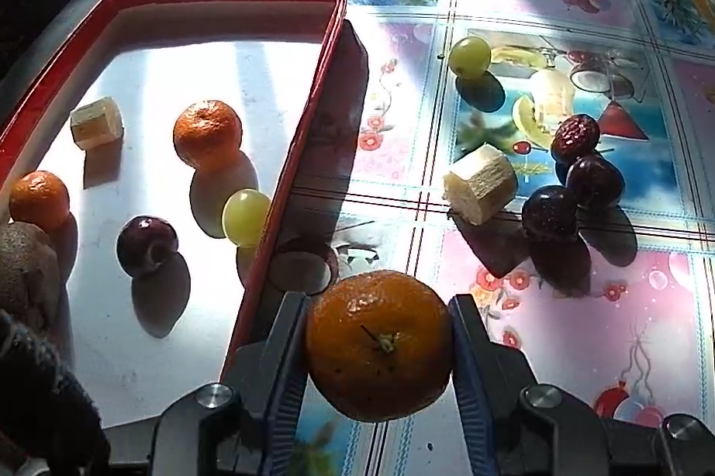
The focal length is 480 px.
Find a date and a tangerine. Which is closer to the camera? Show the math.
Date: at (575, 137), depth ≈ 21.6 cm
Tangerine: at (378, 357), depth ≈ 9.7 cm
Comparison: 9.7 < 21.6
Closer: tangerine
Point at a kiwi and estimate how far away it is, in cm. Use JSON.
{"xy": [19, 267], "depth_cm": 16.8}
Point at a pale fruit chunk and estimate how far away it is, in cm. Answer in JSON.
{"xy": [97, 122], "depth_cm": 24.1}
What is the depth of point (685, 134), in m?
0.24
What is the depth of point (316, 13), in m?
0.31
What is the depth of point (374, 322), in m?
0.10
